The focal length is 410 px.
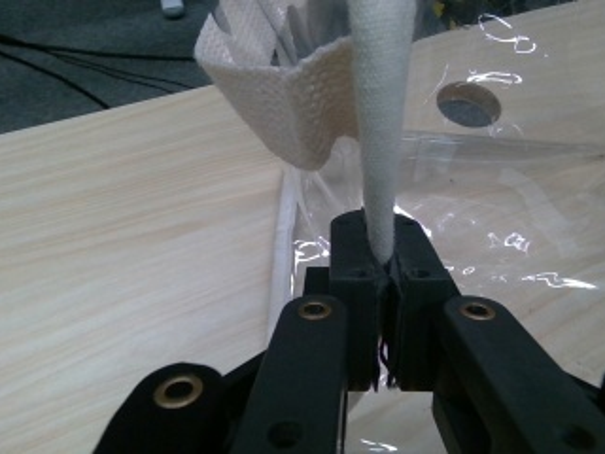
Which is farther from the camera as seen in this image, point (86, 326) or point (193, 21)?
point (193, 21)

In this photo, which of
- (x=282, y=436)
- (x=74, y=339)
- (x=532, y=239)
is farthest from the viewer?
(x=532, y=239)

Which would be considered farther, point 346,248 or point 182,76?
point 182,76

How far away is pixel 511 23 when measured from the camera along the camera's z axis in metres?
0.348

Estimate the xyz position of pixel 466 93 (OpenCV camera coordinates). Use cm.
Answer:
(12.4, -10.1, 30.2)

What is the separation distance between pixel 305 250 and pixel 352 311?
153 millimetres

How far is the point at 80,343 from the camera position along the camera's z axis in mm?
210

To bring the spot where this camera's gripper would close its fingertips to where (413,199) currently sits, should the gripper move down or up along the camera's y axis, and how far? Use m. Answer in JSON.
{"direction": "up", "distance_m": 0.025}

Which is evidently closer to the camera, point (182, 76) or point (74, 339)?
point (74, 339)

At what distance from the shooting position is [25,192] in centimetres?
26.1

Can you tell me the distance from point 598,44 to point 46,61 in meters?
1.506

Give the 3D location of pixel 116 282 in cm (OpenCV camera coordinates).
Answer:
(-9.9, 3.0, 22.7)

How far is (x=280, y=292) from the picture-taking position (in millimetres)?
221

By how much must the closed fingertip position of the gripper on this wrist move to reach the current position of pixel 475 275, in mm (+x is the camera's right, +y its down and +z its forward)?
(78, 19, 110)

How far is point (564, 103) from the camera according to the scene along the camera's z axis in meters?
0.295

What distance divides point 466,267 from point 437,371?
0.161m

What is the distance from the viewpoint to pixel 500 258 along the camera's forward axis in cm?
22.7

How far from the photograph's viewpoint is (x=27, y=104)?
124.7 centimetres

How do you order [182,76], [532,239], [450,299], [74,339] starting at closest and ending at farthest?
[450,299]
[74,339]
[532,239]
[182,76]

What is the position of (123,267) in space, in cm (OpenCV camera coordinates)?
(-9.7, 2.2, 23.2)

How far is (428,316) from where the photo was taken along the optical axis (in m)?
0.079

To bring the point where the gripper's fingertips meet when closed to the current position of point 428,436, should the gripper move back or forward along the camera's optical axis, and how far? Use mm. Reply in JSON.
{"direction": "forward", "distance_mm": 69}

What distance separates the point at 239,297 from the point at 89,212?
10.7 cm

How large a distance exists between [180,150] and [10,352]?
0.471 ft

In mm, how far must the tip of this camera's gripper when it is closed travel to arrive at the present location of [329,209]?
138

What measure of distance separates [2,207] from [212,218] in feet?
0.406

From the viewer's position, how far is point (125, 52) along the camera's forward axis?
1364mm
